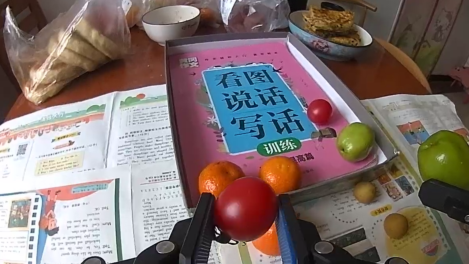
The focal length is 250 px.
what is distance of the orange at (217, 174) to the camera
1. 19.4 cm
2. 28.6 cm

1

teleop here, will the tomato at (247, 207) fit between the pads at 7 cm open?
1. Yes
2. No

1

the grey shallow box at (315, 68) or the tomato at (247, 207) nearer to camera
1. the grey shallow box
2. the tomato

2

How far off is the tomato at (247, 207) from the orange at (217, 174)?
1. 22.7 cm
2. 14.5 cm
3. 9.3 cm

3

